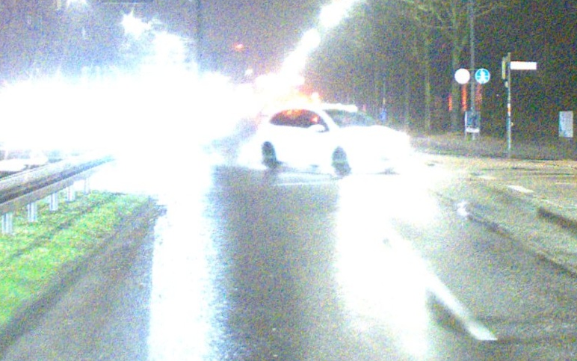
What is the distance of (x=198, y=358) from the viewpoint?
7613mm

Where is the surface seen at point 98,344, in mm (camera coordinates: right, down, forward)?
(-1259, 1034, 8095)

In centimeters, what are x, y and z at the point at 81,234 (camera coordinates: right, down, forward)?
(-216, 53, 1271)

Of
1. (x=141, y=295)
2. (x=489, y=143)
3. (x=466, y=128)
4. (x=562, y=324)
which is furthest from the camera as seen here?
(x=466, y=128)

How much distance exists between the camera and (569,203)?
19.1 m

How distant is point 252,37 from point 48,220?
28.8 metres

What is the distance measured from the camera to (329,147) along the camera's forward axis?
27714mm

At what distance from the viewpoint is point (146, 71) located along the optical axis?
41779 millimetres

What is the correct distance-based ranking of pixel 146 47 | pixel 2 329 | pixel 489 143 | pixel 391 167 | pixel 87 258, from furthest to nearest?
pixel 489 143, pixel 146 47, pixel 391 167, pixel 87 258, pixel 2 329

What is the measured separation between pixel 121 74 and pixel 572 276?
3193 cm

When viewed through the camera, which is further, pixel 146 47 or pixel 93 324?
pixel 146 47

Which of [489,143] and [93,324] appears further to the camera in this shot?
[489,143]

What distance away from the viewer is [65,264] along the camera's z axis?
1076 cm

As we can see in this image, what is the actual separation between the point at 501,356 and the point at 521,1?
47.5m

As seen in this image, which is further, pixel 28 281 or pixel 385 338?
pixel 28 281

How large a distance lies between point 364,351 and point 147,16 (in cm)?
3473

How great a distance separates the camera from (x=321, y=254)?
13.0 meters

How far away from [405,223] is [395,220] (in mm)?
722

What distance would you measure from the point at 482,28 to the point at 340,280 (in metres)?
42.8

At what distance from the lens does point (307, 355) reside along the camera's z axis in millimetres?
7806

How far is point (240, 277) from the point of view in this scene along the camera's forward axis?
434 inches

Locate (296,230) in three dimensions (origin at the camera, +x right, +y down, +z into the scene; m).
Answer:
(0.10, 0.59, 15.09)

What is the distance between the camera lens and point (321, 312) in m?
9.31
